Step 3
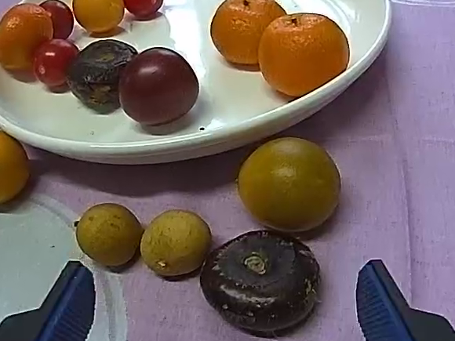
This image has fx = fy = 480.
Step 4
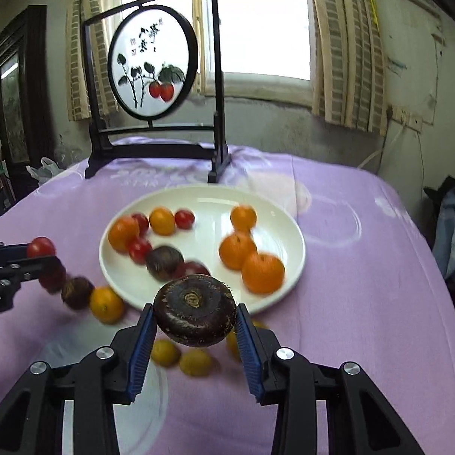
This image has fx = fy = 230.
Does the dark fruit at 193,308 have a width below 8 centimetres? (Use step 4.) Yep
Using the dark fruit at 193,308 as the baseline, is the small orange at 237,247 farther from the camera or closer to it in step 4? Farther
